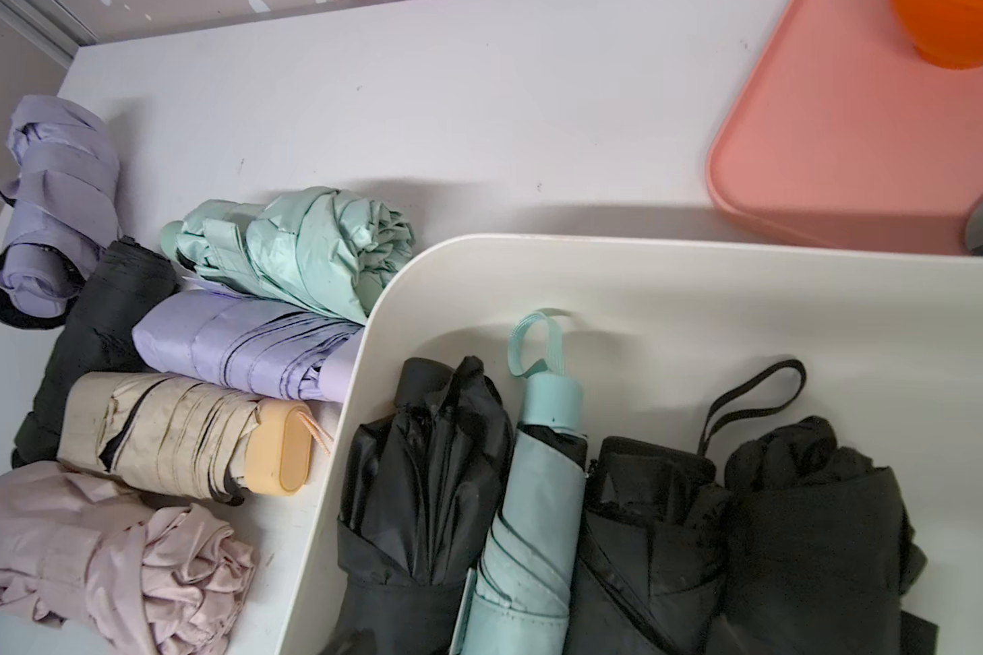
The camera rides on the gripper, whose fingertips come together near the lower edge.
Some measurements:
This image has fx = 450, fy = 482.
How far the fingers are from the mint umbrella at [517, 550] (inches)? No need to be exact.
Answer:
3
